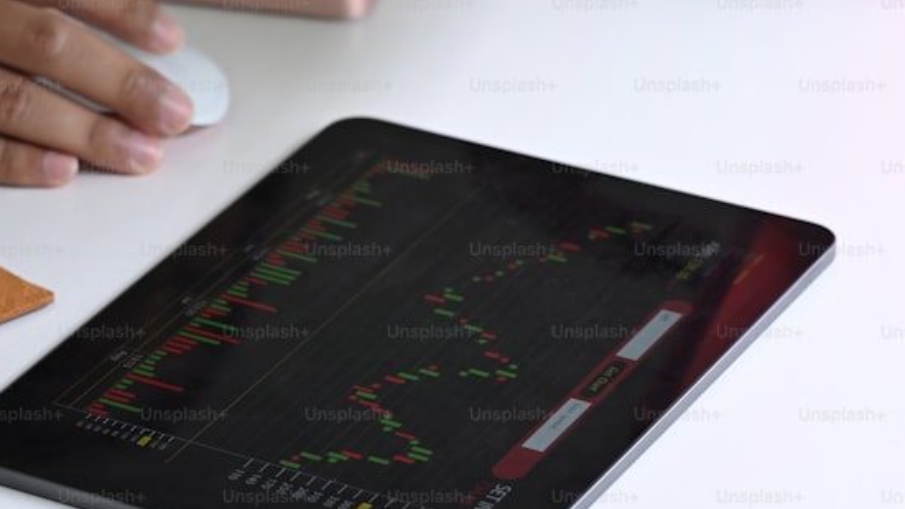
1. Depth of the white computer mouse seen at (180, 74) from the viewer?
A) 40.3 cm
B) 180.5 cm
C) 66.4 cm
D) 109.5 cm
D) 109.5 cm
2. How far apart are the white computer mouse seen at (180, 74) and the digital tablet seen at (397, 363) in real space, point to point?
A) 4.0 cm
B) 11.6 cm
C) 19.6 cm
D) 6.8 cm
C) 19.6 cm
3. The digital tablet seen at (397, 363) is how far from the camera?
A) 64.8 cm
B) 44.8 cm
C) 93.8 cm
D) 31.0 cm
C) 93.8 cm
